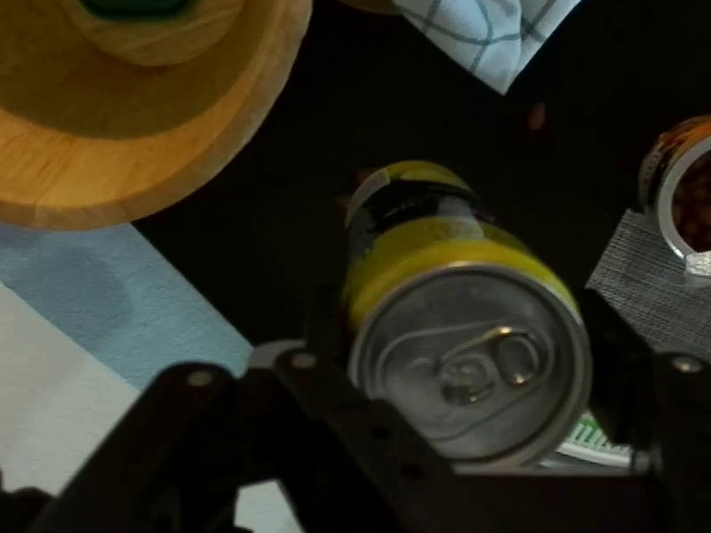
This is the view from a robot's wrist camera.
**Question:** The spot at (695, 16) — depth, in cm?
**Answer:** around 38.9 centimetres

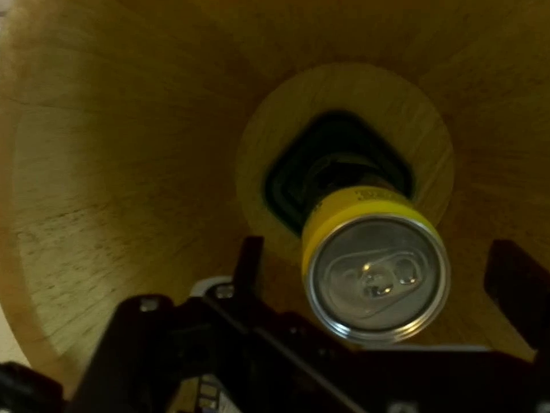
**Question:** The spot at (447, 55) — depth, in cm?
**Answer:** around 23.6 centimetres

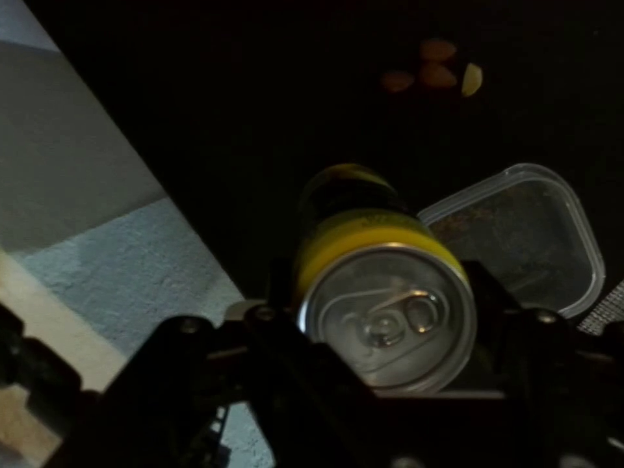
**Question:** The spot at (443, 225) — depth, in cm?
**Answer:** around 28.0 centimetres

